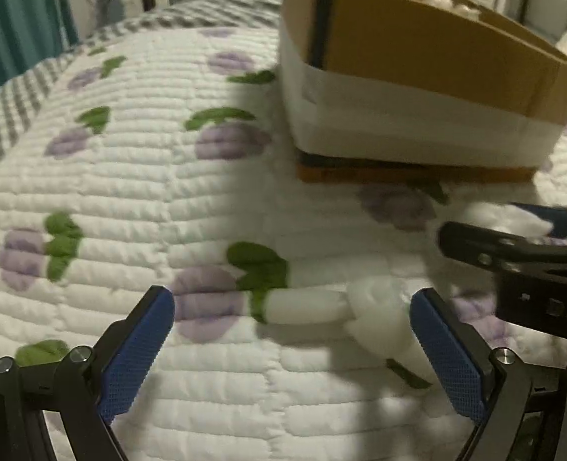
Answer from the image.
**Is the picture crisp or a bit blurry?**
The picture is a bit soft and blurry.

**please estimate depth for the spot at (363, 309)**
About 0.124 m

**How far does point (60, 295) sit from the spot at (363, 309)?**
About 0.162 m

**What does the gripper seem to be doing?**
reaching to pick up a white item

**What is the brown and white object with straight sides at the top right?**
a cardboard box

**Along the viewing direction, how far away is the white quilt at (118, 179)?**
About 0.179 m

